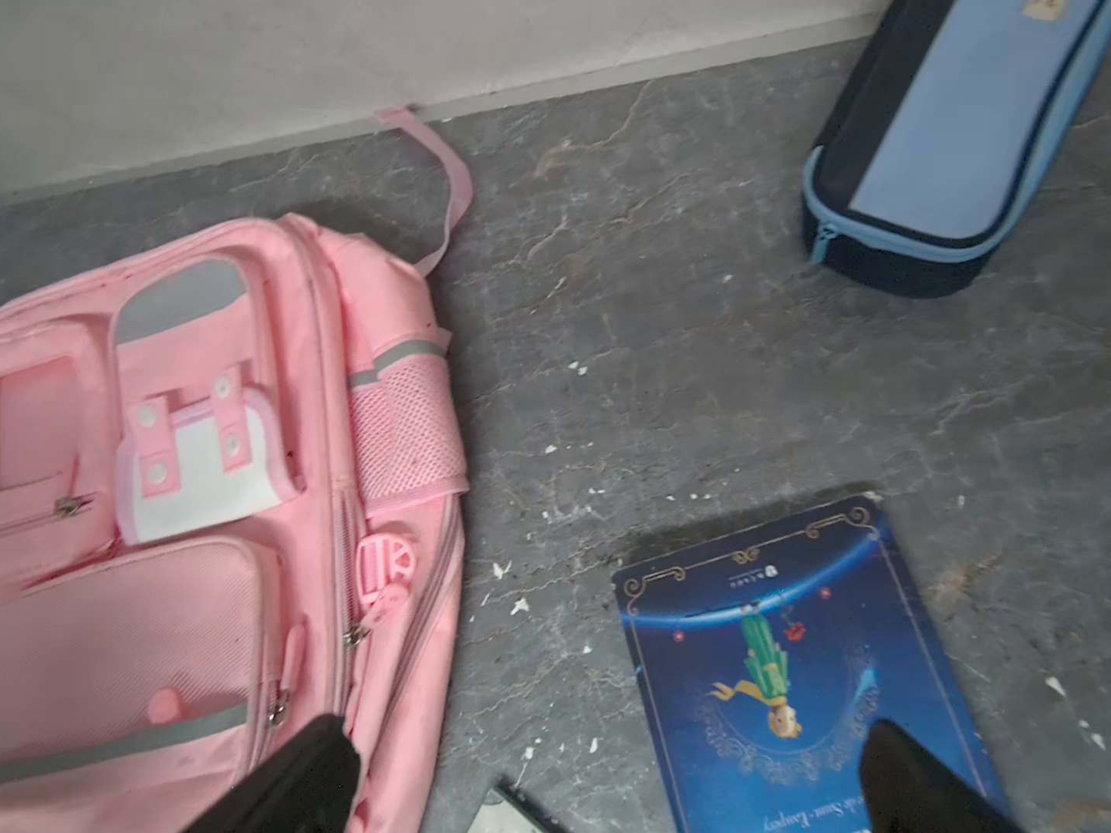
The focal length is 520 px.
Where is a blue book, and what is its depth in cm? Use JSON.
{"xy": [779, 663], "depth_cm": 25.8}
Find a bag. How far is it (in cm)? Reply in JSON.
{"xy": [138, 623], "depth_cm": 27.7}
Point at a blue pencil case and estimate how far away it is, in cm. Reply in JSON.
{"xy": [954, 126], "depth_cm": 27.7}
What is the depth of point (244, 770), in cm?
24.6
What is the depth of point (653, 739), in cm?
25.4
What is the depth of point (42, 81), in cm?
43.4
